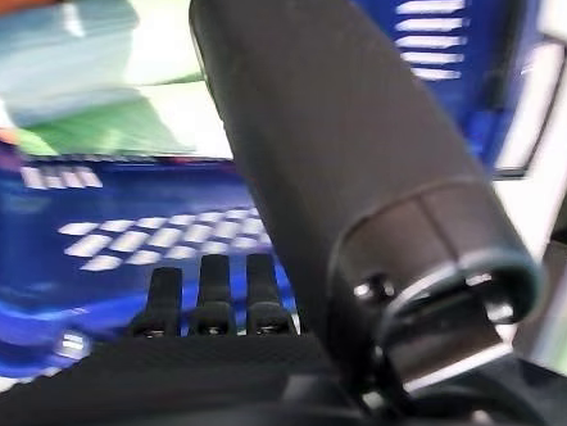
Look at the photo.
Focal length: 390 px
How far does the spot at 114,261 lie from the point of view of this shot?
9.4 in

Please determine how far apart the spot at 71,316 and the basket located at 40,249 are.
2.5 in

The basket located at 40,249 — depth?
8.9 in

the depth at the spot at 71,316?
7.4 in

